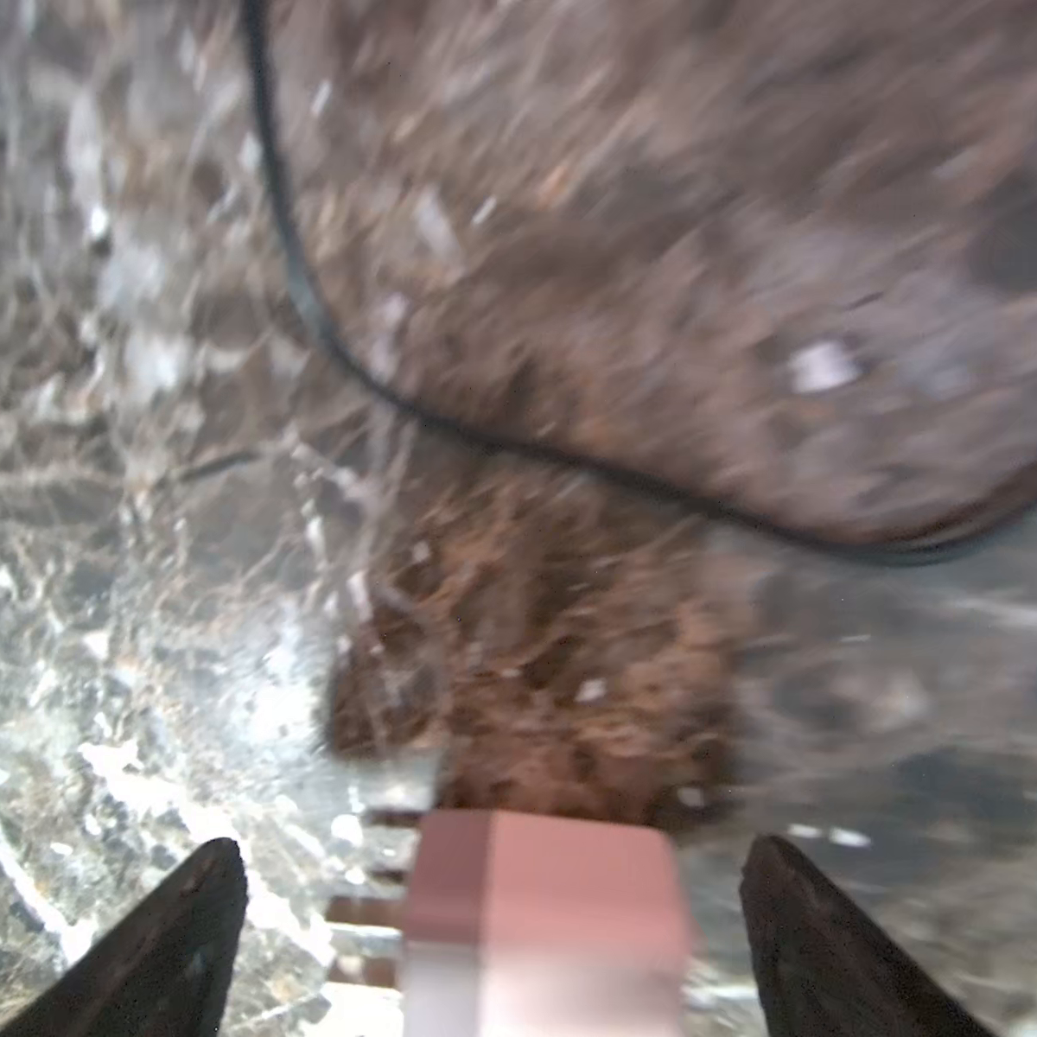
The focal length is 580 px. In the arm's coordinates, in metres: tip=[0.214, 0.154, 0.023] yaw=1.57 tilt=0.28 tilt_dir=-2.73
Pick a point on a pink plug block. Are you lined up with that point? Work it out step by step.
Pink plug block: pixel (547, 917)
Where the gripper would land: (492, 864)
Error right in the image ≈ 0.009 m
Error up in the image ≈ -0.003 m
Image right, in the arm's axes = (cos(yaw), sin(yaw)) = (cos(1.57), sin(1.57)) = (0.001, 1.000)
Image up, in the arm's axes = (-sin(yaw), cos(yaw)) = (-1.000, 0.001)
Move = error right × image right + error up × image up = 0.009 × (0.001, 1.000) + (-0.003) × (-1.000, 0.001) = (0.003, 0.009) m
New position = tip + move = (0.214, 0.154) + (0.003, 0.009) = (0.217, 0.163) m
Length of the move = √(0.003² + 0.009²) = 0.009 m
Lined up (within 0.02 m)? 0.009 < 0.02, so yes
